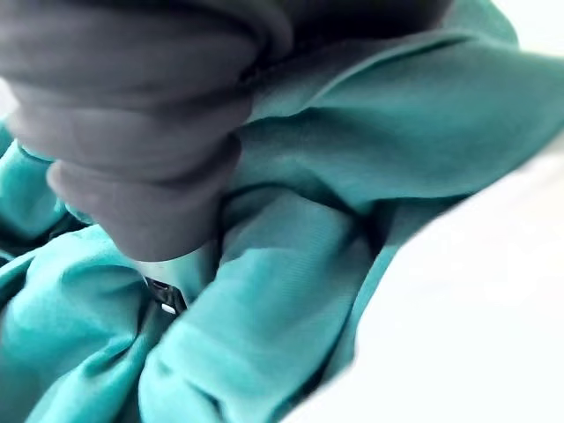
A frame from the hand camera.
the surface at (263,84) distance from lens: 6.3 cm
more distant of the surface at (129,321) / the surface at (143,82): The surface at (129,321)
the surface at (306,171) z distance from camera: 6.8 cm
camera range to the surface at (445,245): 6.6 cm
